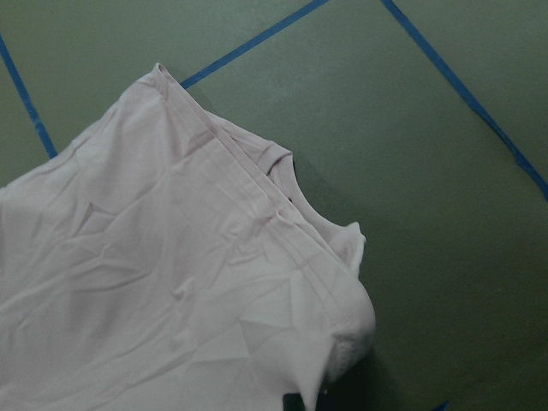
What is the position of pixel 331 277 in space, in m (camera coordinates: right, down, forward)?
(0.042, 0.055, 0.296)

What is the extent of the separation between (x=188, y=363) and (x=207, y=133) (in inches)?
8.46

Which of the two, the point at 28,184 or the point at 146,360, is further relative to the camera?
the point at 28,184

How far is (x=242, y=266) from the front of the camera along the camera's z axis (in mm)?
339

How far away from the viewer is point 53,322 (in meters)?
0.37

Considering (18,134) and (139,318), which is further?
(18,134)

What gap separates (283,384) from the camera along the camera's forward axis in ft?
0.95

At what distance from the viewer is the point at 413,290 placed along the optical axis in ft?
1.15

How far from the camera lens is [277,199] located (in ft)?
1.15

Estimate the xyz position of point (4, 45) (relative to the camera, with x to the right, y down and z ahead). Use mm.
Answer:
(-325, -191, 473)

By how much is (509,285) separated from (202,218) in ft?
0.91

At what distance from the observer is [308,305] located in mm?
297

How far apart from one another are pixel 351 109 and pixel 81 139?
0.29 m

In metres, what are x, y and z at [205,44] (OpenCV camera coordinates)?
(-0.076, -0.176, 0.437)

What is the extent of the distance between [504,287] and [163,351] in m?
0.30

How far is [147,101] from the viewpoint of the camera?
0.42 metres

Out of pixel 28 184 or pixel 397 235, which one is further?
pixel 28 184

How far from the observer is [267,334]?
30.5 centimetres

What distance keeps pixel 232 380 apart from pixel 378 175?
0.22 meters

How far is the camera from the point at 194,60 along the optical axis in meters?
0.43

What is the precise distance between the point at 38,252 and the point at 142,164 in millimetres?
134
